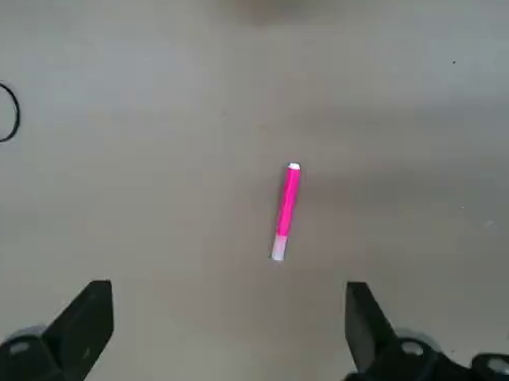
* **left or right from the fingertips to the pink marker:** Right
* **forward gap from the gripper tips along the tool axis to the pink marker:** 36.1 cm
